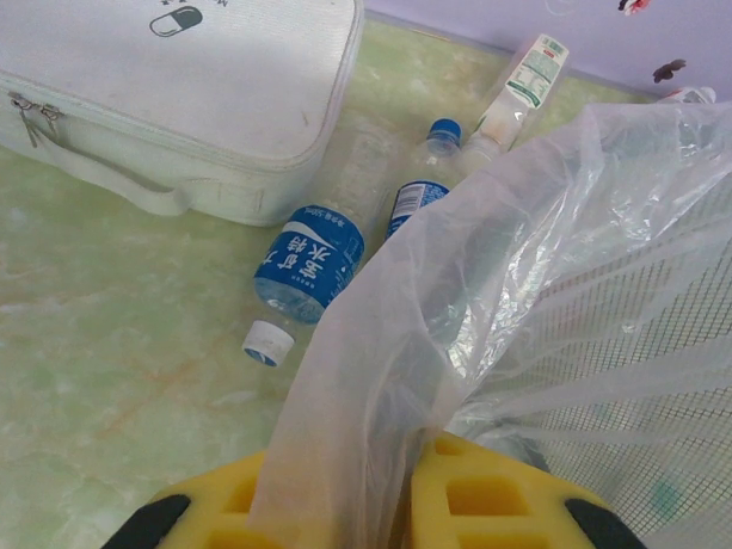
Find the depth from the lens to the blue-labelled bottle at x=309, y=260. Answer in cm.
~32.5 cm

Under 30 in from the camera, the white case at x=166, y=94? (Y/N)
Y

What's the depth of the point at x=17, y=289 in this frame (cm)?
~31.7 cm

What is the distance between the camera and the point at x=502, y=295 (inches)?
~3.8 in

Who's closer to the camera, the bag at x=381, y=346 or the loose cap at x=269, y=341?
the bag

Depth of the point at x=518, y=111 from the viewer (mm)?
~472 mm

